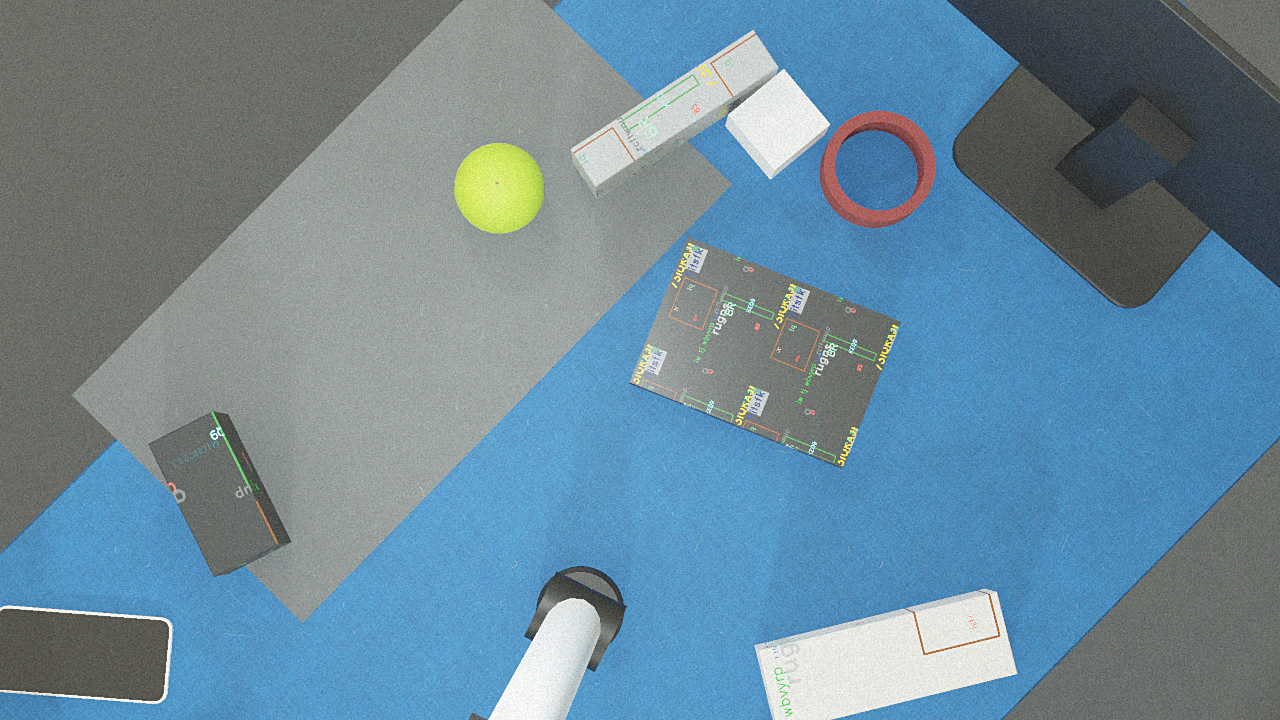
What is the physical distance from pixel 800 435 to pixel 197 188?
118.9cm

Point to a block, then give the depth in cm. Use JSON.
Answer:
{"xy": [777, 124], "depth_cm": 198.1}

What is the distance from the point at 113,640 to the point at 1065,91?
3.036 ft

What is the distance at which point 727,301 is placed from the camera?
2004mm

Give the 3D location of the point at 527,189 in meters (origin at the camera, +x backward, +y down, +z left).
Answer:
(-1.974, -0.144, 0.095)

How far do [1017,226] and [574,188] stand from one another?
38.6 cm

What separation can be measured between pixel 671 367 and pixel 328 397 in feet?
0.98

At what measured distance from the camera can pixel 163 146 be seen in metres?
2.93

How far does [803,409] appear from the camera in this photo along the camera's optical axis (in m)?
2.00

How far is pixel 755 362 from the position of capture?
2.00 metres

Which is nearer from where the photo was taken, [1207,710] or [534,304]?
[534,304]

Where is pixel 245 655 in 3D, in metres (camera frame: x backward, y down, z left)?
(-2.015, 0.254, 0.339)

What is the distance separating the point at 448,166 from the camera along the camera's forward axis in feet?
6.69

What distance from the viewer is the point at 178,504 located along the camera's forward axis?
1.95 m

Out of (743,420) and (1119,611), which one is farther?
(1119,611)

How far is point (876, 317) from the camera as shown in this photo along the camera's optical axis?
2.00 m

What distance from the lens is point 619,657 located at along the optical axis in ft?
6.62

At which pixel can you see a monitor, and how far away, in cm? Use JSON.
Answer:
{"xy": [1144, 128], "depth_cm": 176.1}

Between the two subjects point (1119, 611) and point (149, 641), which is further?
point (1119, 611)
